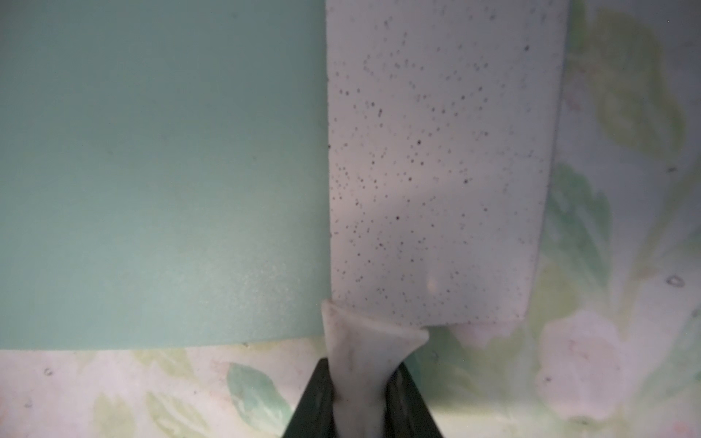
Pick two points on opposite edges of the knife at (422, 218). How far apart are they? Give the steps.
Real span ~ 6.8 cm
Opposite edges: (330, 217), (542, 220)
Apparent span = sqrt((542 - 330)**2 + (220 - 217)**2) = 212 px
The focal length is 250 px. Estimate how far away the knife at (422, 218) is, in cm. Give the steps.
Depth = focal length * real span / apparent span = 250 * 6.8 / 212 = 8.0 cm
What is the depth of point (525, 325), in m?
0.090
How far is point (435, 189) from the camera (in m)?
0.080
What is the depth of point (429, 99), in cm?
7.6
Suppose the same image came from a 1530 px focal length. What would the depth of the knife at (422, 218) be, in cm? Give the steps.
Depth = focal length * real span / apparent span = 1530 * 6.8 / 212 = 49.1 cm
